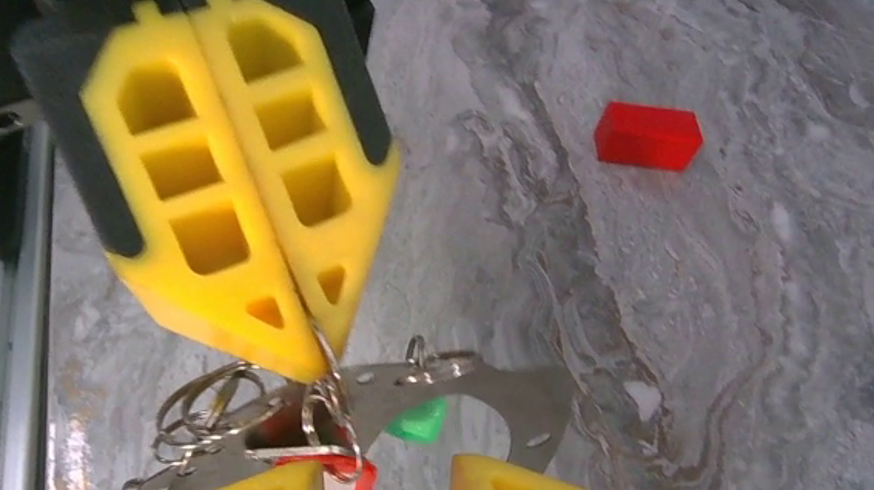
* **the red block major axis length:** 6.7 cm
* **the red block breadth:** 4.0 cm
